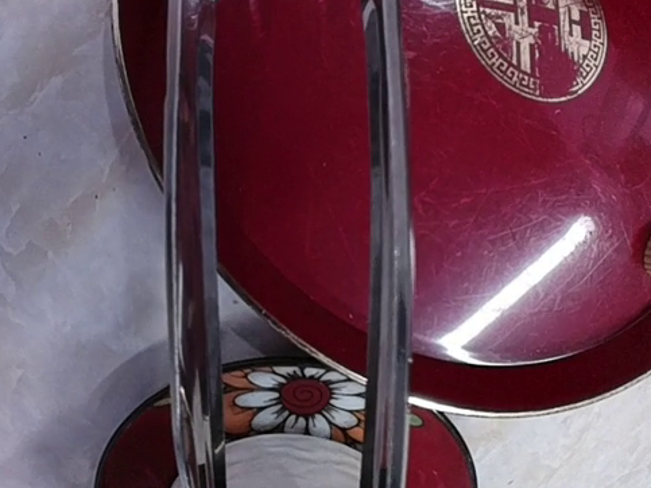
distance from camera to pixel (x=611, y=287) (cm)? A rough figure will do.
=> about 18cm
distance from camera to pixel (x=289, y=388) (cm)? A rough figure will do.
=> about 16cm
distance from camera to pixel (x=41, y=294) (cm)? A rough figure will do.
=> about 16cm
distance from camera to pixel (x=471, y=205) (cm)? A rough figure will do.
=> about 17cm
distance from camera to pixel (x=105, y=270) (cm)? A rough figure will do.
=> about 16cm
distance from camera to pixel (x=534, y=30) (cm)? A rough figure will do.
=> about 16cm
